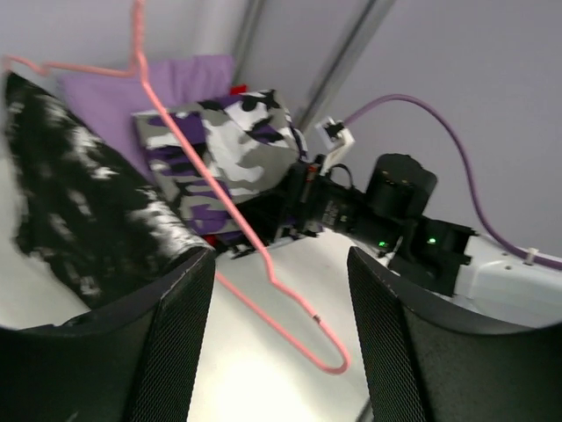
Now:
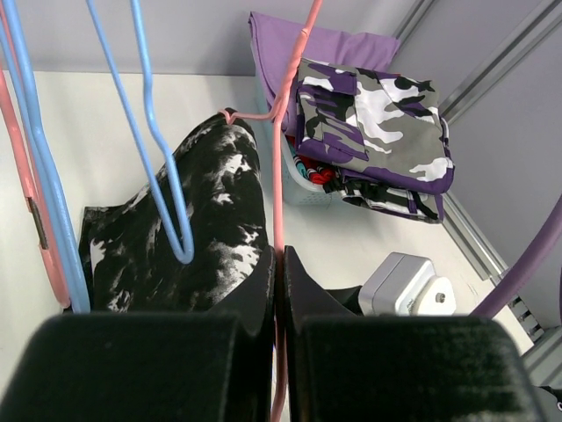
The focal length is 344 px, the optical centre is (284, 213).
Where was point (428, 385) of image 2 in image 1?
on the gripper
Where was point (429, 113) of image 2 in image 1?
[281, 137]
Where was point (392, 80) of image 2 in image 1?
[238, 104]
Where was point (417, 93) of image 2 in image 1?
[265, 113]
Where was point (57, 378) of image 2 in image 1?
on the gripper
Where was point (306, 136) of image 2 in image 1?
hidden
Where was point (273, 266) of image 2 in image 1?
on the gripper
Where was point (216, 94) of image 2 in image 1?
hidden
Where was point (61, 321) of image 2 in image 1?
on the gripper
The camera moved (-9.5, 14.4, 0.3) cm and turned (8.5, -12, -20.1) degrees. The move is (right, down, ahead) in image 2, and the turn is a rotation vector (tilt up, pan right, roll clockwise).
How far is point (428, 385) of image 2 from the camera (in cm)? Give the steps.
Match in image 1: it moves with the camera, so can't triangulate
Depth: about 3.0 cm
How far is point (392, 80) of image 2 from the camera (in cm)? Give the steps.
Match in image 1: (238, 104)
Lens distortion: small
With the camera's turn undone = (238, 104) rotated by (-8.5, 12, 20.1) degrees = (340, 160)
Disparity in y = 160 - 80 = 80 px
Pixels from centre = 160 - 213 = -53 px
Depth = (focal length * move down - pixels from centre * move ahead) / disparity = (344 * 14.4 - (-53) * 0.3) / 80 = (4953.6 - (-15.9)) / 80 = 4969.5 / 80 = 62.1 cm
